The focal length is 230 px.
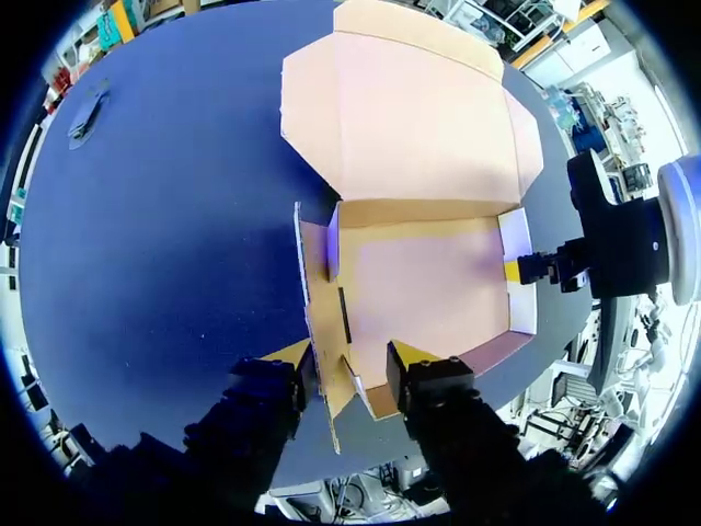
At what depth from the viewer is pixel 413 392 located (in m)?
0.077

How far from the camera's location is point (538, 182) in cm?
26.6

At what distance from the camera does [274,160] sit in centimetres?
16.8

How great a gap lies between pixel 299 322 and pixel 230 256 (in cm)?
7.0

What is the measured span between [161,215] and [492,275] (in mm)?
316

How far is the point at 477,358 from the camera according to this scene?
0.598 ft

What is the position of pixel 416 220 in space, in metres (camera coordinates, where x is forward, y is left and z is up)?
(0.186, -0.054, 0.030)

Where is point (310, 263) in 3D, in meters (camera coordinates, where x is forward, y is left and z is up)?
(0.122, 0.022, -0.003)

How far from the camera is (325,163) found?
0.398ft

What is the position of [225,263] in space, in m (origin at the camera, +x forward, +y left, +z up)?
(0.152, 0.093, -0.005)

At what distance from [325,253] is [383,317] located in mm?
70

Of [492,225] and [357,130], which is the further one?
[492,225]

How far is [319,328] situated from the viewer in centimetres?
11.5

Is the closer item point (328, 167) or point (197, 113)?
point (328, 167)

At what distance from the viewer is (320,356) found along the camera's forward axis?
10.8 centimetres

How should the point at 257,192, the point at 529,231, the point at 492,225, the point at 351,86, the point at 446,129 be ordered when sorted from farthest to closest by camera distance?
the point at 529,231
the point at 492,225
the point at 257,192
the point at 446,129
the point at 351,86

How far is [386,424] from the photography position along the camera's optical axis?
6.72 inches

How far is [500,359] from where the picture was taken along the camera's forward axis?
168mm

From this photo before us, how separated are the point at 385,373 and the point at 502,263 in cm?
17.0

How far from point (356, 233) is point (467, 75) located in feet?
0.580

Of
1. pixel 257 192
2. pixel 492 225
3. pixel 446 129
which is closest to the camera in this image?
pixel 446 129

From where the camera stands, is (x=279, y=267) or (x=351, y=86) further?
(x=279, y=267)

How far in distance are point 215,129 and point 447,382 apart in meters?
0.240
